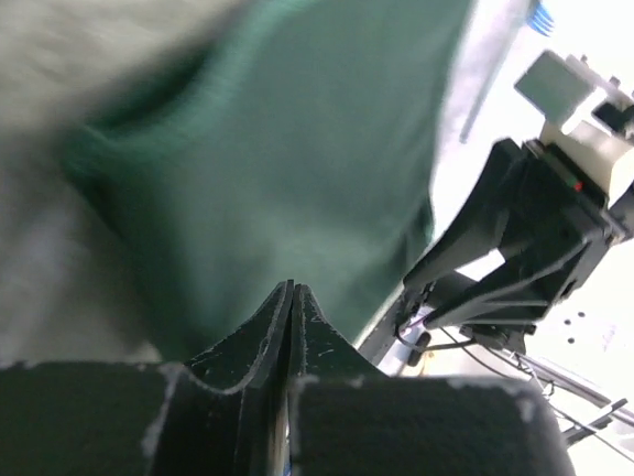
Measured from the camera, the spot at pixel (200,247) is 12.5 cm away.
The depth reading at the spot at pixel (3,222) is 7.8 cm.
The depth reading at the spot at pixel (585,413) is 75.8 cm.
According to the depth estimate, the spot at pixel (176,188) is 10.6 cm from the camera.
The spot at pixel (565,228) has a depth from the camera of 23.1 cm.
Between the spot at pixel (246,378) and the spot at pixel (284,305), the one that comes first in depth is the spot at pixel (246,378).
